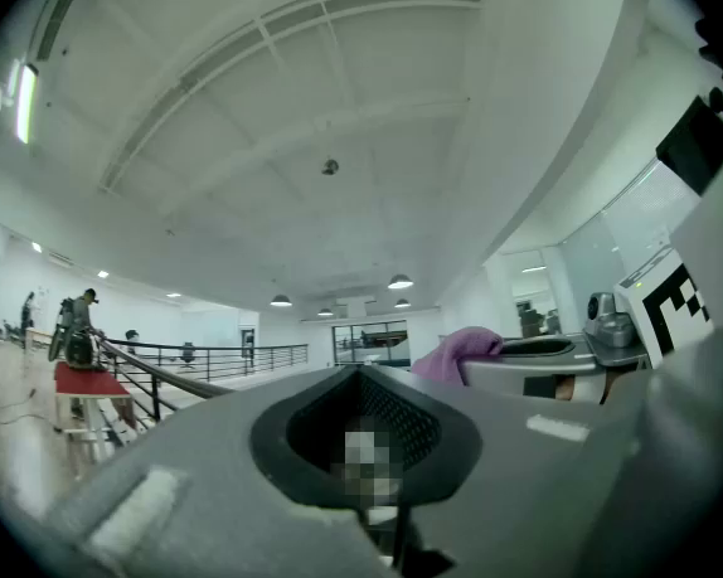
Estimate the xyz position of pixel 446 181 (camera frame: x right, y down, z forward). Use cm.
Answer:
(149.6, -183.3, 286.8)

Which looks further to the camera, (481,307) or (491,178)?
(481,307)

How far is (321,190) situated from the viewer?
2907 millimetres

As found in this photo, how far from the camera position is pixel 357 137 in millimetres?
2032

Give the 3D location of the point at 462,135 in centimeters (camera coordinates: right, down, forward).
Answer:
(142.1, -207.2, 197.1)

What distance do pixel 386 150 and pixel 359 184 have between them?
0.745m

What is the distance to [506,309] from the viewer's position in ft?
9.084

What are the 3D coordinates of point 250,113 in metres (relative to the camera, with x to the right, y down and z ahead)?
(-1.249, -1.957, 1.435)

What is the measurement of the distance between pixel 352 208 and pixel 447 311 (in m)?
5.910

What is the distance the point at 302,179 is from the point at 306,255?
96.29 inches

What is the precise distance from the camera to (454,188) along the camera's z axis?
3.020 metres

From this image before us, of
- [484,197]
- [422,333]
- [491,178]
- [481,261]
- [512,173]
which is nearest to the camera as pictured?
[512,173]

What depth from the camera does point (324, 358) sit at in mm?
8447

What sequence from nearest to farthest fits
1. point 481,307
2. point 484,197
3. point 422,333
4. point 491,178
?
point 491,178
point 484,197
point 481,307
point 422,333

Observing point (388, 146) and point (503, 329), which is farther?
point (503, 329)

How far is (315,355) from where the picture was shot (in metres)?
8.213

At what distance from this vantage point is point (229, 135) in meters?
1.613

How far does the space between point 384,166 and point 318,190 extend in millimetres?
1165

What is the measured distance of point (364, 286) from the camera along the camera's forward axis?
7.146 metres

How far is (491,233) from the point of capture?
222.6cm

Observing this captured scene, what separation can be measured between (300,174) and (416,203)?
218.9 centimetres

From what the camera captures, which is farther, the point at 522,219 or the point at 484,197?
the point at 484,197

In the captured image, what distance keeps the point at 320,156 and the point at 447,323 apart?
7.296 meters
